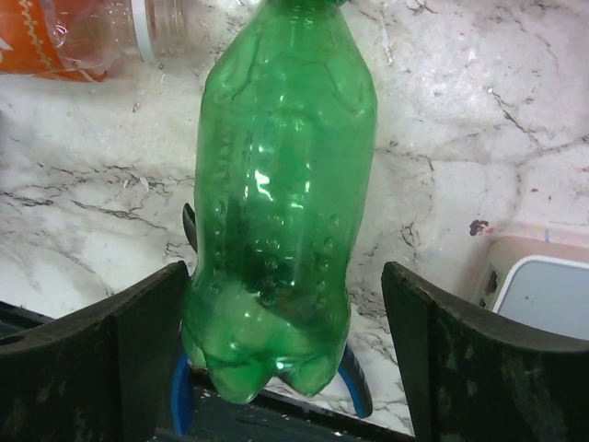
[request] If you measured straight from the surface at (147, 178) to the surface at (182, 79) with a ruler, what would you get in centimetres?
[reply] 4.9 centimeters
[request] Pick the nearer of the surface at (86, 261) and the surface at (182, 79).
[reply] The surface at (182, 79)
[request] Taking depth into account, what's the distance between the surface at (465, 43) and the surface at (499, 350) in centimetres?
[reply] 13.4 centimeters
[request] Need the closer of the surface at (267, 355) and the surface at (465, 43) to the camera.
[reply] The surface at (267, 355)
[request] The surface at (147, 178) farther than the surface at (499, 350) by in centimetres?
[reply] 11.0 centimeters
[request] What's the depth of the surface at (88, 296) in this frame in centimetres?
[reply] 19.9 centimeters
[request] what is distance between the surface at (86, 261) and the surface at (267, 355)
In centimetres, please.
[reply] 12.9 centimeters
